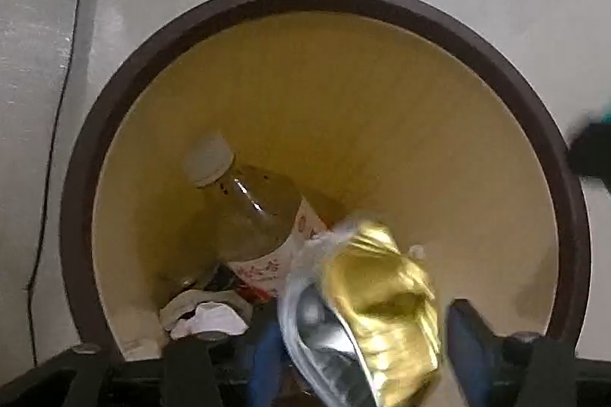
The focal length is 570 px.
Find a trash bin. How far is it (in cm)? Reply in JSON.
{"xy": [351, 89], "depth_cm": 32.9}
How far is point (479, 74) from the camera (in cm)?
29.4
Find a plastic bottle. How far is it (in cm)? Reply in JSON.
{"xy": [263, 218], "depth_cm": 35.2}
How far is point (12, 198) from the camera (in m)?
0.340
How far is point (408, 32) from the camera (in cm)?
28.9
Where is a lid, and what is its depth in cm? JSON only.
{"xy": [209, 157], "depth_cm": 32.9}
